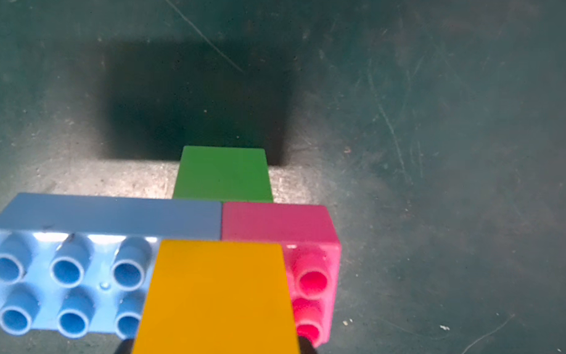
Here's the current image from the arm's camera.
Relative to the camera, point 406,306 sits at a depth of 20.5 centimetres.
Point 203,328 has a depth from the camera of 8.1 centimetres.
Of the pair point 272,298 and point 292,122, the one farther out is point 292,122.
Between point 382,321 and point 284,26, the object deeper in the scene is point 382,321.
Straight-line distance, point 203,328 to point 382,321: 14.2 centimetres.
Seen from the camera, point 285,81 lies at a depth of 15.4 centimetres.
